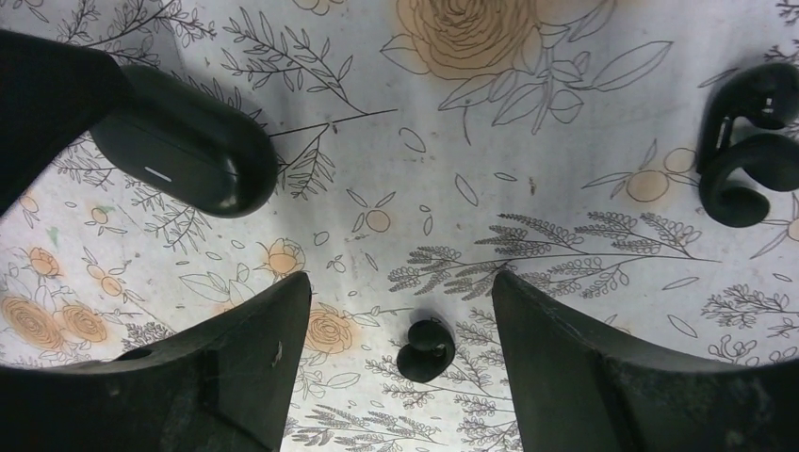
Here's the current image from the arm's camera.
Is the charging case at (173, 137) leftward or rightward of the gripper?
Left
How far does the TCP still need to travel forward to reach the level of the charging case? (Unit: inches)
0.8 inches
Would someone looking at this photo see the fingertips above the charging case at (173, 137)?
No
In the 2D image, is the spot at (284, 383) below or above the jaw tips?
Below
